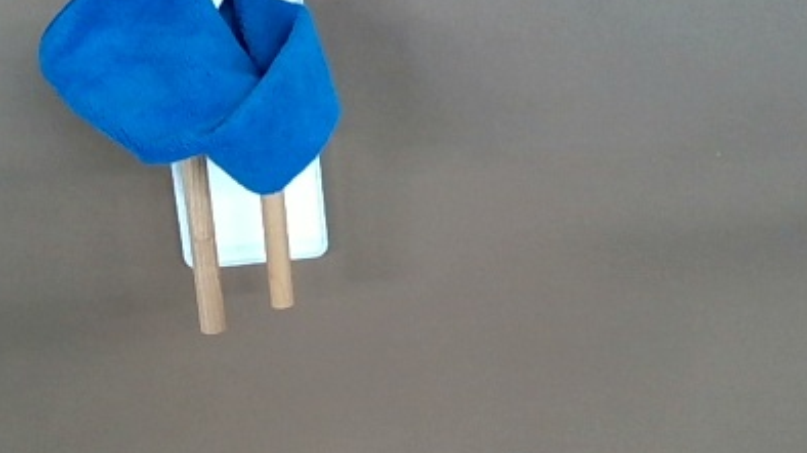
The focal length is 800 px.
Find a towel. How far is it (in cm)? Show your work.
Position in the image: (183, 76)
Edges: (43, 34), (338, 113)
Size in pixels = √((338 − 43)² + (113 − 34)²) = 305 px
Physical size ≈ 16.0 cm
Distance from the camera = focal length × physical size ÷ size in pixels = 800 × 16.0 ÷ 305 = 42.0 cm
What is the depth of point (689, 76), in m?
0.581
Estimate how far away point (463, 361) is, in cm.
61.8
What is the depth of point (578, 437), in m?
0.634
